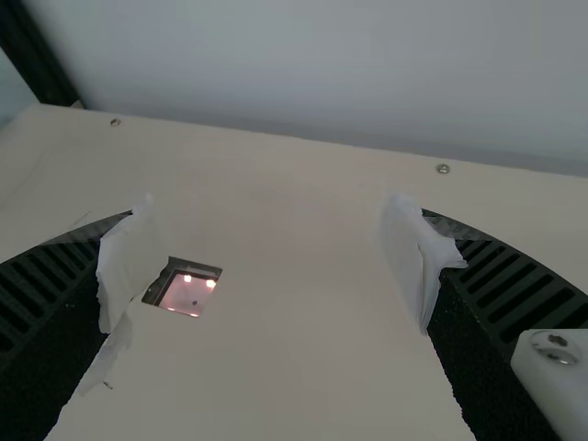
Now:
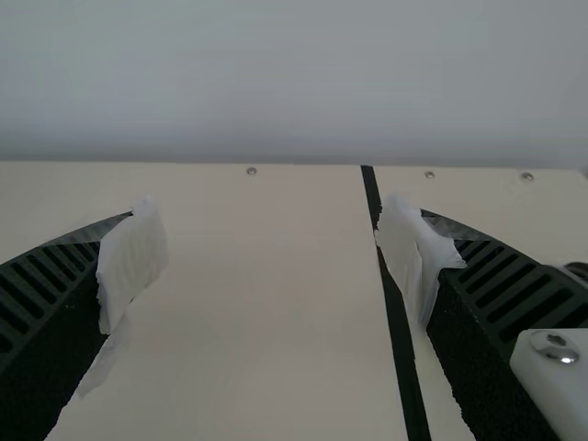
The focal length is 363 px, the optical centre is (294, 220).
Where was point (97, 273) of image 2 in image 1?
on the gripper
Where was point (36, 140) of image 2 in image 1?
[185, 98]
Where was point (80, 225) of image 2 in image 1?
[235, 216]
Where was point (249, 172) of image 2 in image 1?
[439, 169]
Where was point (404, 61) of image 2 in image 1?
out of view
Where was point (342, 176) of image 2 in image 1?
[576, 193]
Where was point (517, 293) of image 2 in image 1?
on the gripper
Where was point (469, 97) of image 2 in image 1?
out of view
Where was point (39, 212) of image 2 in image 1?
[191, 192]
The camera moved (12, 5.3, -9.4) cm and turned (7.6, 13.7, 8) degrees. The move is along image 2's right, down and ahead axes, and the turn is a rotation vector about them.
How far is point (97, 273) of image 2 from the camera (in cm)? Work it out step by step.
Match in image 1: it moves with the camera, so can't triangulate
Depth ≈ 8.3 cm
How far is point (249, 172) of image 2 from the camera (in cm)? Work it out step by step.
Match in image 1: (439, 169)
Lens distortion: small
With the camera's turn undone = (439, 169) rotated by (-7.6, -13.7, -8) degrees = (340, 207)
Parallax in x = 340 - 249 = 91 px
Pixels from centre = 340 - 294 = 46 px
Depth = (focal length × move right - pixels from centre × move ahead) / parallax = (363 × 12 - 46 × (-9.4)) / 91 = (4356 - (-432.4)) / 91 = 4788.4 / 91 = 52.6 cm
